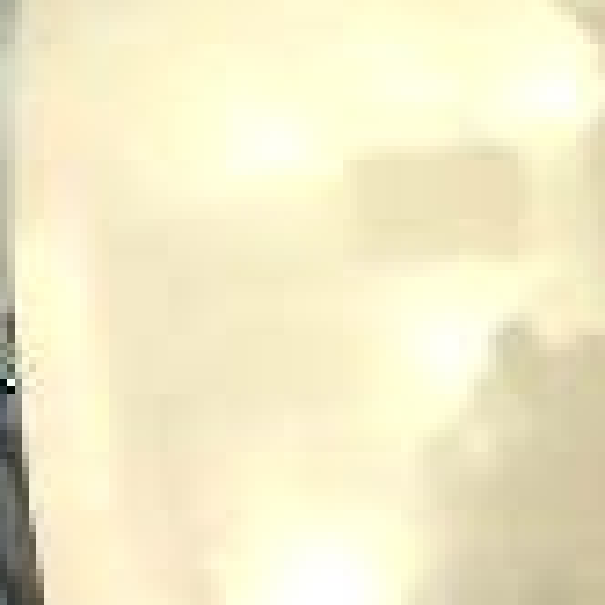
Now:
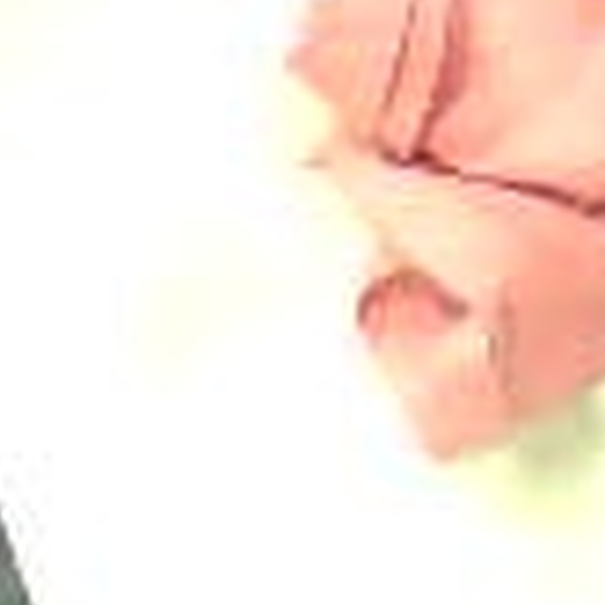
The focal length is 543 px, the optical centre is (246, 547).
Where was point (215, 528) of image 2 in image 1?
[396, 524]
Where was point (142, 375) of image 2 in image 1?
[320, 269]
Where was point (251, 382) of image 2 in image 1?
[509, 305]
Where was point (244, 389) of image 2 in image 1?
[495, 314]
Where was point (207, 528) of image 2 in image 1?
[383, 522]
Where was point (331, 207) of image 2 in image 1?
out of view
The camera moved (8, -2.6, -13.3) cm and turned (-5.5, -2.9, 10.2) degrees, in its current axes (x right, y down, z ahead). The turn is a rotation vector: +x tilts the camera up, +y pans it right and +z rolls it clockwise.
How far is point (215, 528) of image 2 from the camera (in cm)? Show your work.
Match in image 1: (396, 524)
Lens distortion: small
Without the rotation = (396, 524) rotated by (5.5, 2.9, -10.2) degrees = (416, 441)
Shift in x = 416 - 215 = 201 px
Pixels from centre = 416 - 246 = 170 px
Depth = (focal length × move right - pixels from centre × move ahead) / shift = (543 × 8 - 170 × (-13.3)) / 201 = (4344 - (-2261)) / 201 = 6605 / 201 = 32.9 cm
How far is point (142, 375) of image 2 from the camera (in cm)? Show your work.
Match in image 1: (320, 269)
Lens distortion: too large to triangulate
Depth ≈ 31.7 cm
